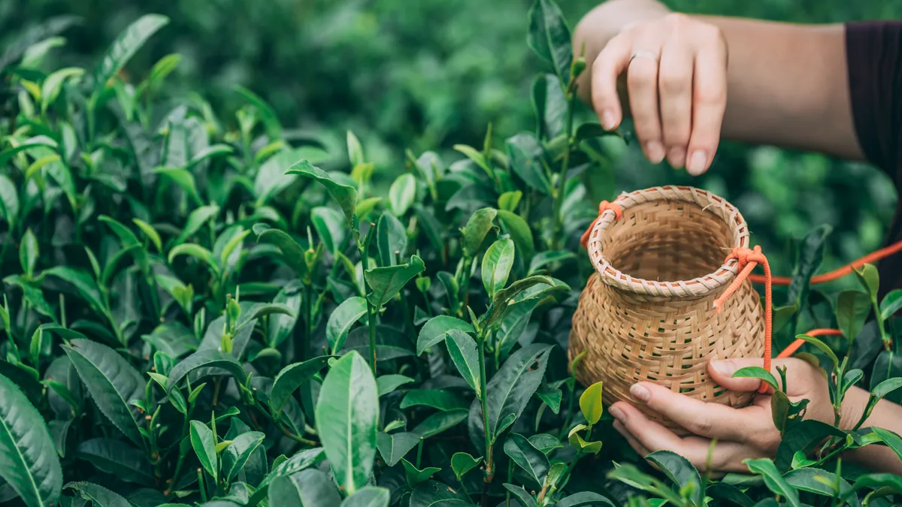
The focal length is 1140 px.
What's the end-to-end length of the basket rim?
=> 11.1 centimetres
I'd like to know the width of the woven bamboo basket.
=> 12.5 centimetres
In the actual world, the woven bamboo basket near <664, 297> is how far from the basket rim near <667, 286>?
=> 0.9 centimetres
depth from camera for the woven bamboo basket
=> 75.4 centimetres
